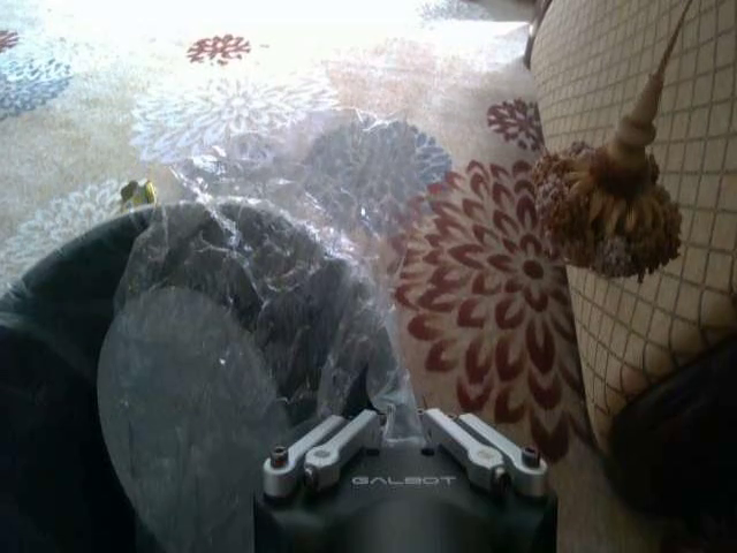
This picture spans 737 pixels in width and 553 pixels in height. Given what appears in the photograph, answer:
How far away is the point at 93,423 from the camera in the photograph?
0.694 ft

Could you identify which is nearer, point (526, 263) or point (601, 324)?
point (601, 324)

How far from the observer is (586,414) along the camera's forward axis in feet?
1.820

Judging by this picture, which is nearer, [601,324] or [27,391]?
[27,391]

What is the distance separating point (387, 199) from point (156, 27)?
1.173 meters

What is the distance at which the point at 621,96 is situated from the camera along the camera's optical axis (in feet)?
1.810

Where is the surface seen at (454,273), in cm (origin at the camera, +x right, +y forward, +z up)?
(15.6, 71.5, 1.3)

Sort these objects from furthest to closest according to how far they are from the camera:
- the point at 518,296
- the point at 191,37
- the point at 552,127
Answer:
the point at 191,37
the point at 552,127
the point at 518,296

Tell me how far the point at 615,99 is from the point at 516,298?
0.278 metres

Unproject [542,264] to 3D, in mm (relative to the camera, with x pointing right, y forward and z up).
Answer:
(332, 727, 26)

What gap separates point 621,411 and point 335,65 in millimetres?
1108

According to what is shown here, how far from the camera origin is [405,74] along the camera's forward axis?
1195 mm

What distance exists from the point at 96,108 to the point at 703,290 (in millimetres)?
1348

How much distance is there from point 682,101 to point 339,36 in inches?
46.17

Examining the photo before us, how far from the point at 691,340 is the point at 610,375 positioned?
88 millimetres

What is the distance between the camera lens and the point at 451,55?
1277 millimetres

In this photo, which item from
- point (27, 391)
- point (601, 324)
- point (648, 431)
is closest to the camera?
point (27, 391)

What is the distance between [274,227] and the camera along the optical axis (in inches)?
8.20

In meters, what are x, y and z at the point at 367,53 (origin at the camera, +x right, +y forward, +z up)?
(-0.014, 1.276, 0.585)

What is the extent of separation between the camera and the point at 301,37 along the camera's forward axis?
1348 mm

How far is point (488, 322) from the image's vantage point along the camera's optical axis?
649mm

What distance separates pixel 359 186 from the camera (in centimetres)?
86.1

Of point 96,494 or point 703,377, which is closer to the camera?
point 96,494
